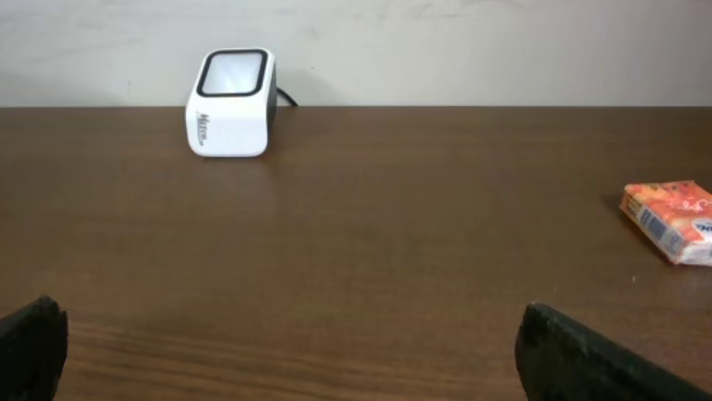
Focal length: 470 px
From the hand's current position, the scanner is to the left.
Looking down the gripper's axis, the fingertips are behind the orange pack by 220 millimeters.
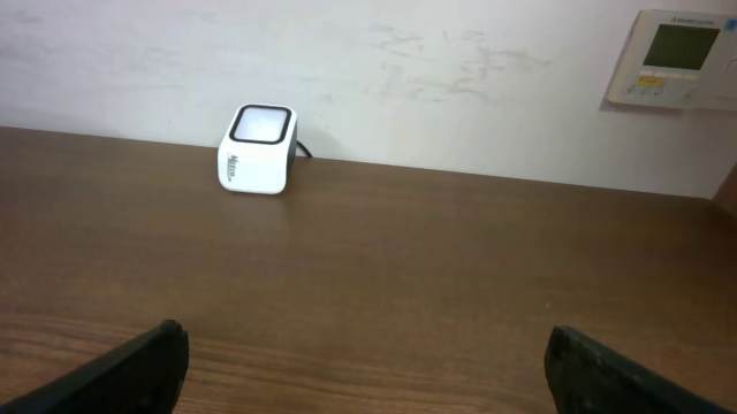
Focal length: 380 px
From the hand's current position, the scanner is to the left.
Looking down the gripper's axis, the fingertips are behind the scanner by 396 millimeters.
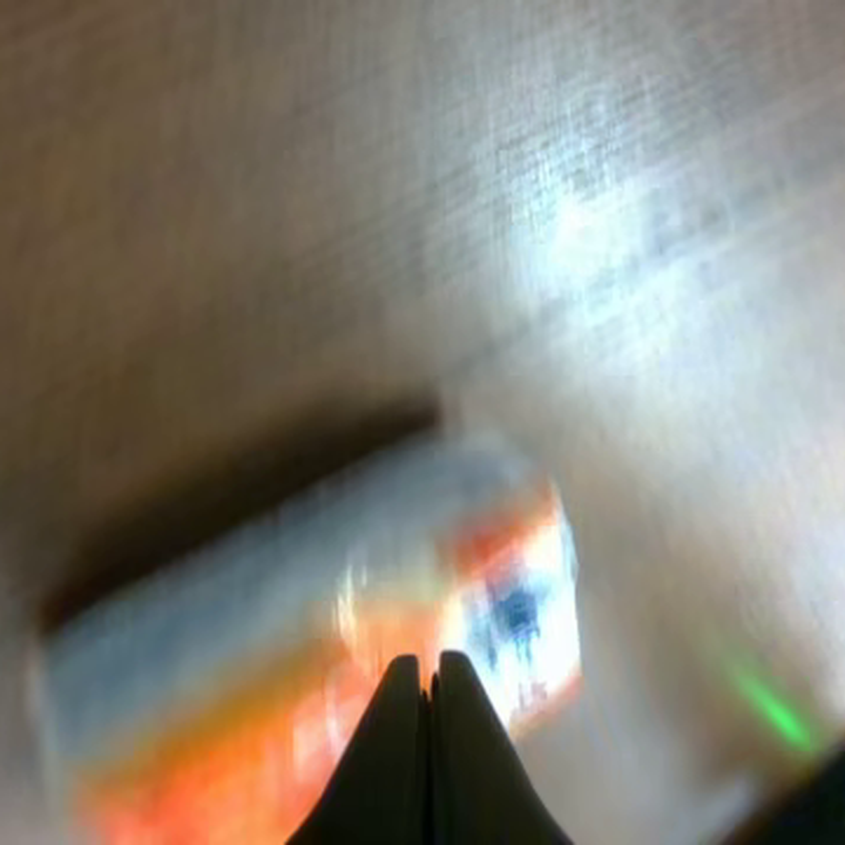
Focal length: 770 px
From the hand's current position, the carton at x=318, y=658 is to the left.
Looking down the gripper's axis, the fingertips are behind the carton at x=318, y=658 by 5 millimeters.
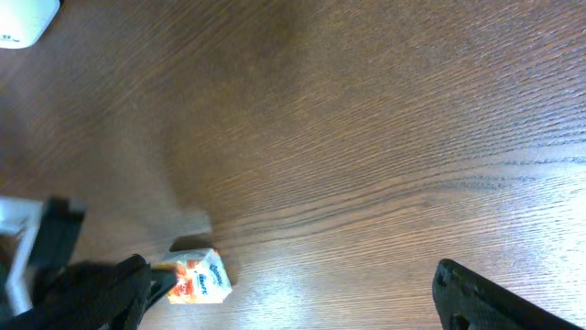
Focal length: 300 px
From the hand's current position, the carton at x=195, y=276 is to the left.
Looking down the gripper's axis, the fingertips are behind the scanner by 219 millimeters.
